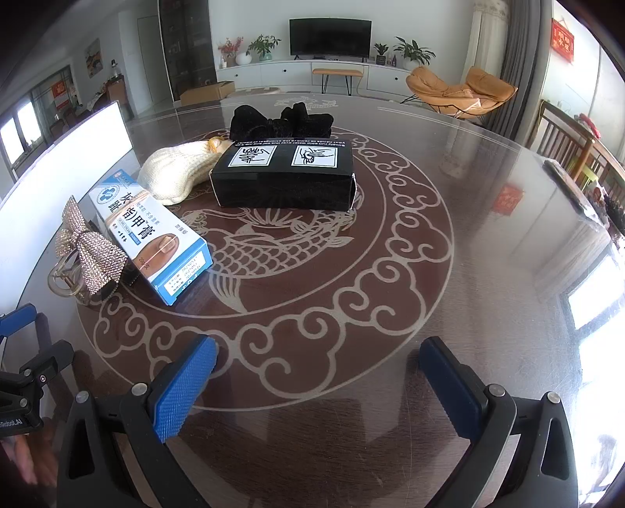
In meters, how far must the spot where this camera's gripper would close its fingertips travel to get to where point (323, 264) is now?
0.041

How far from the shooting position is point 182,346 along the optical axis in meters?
0.111

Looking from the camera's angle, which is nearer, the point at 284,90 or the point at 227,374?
the point at 227,374

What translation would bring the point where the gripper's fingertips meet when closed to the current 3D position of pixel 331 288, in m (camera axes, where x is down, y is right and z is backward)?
(-0.025, 0.007, -0.005)

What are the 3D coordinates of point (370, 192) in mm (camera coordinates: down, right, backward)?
(-62, 44, -187)

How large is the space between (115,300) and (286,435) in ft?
0.471

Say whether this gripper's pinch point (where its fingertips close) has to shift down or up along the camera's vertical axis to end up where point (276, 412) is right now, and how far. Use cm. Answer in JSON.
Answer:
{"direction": "down", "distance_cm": 2.9}

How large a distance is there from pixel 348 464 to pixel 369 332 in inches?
2.67

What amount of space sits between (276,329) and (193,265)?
60 mm

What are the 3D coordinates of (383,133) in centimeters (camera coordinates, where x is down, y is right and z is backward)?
(-17.4, 8.5, -26.7)

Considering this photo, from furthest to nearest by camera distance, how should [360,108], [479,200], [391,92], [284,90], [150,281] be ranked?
[284,90], [391,92], [360,108], [479,200], [150,281]

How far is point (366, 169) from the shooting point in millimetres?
209

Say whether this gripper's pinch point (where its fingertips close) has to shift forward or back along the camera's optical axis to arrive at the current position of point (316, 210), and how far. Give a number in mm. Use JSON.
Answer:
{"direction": "forward", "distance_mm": 42}

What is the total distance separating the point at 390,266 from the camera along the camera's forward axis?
14.3 cm

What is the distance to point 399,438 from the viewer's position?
0.281ft

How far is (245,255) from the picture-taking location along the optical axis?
0.484 ft

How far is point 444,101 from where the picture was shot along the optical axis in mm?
1179

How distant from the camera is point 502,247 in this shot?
0.155 metres

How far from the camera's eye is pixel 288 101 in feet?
1.187

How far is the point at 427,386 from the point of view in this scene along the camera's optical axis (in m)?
0.100

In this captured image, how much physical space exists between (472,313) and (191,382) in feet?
0.500

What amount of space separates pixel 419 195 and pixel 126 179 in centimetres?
25.1

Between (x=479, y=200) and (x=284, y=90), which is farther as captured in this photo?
(x=284, y=90)

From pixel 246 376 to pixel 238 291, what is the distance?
0.161ft

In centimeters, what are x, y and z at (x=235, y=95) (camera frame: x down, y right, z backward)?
(-188.4, -89.0, -201.4)

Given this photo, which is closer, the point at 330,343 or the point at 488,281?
the point at 330,343

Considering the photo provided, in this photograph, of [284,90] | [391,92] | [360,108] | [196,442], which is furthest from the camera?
[284,90]
